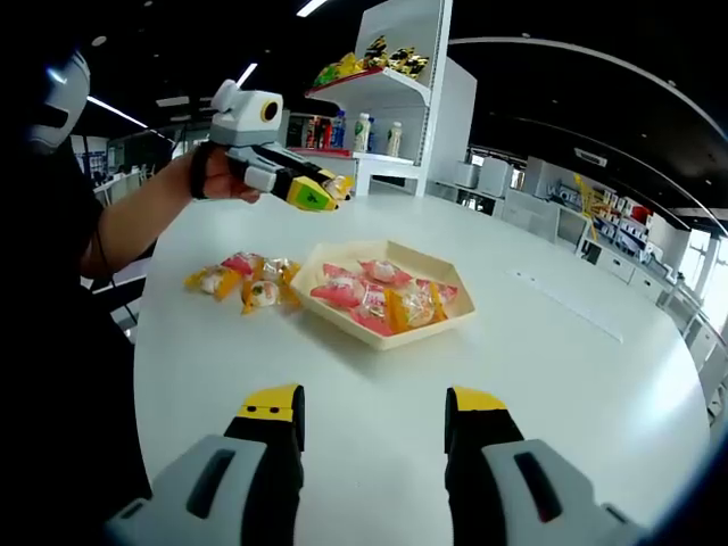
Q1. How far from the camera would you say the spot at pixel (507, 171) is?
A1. 196.1 cm

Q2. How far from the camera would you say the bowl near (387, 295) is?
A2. 23.8 cm

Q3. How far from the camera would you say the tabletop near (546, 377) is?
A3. 19.2 cm

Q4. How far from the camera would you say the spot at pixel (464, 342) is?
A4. 23.6 cm

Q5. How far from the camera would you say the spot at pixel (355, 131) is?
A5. 85.6 cm

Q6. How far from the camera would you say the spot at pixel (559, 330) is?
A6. 26.7 cm

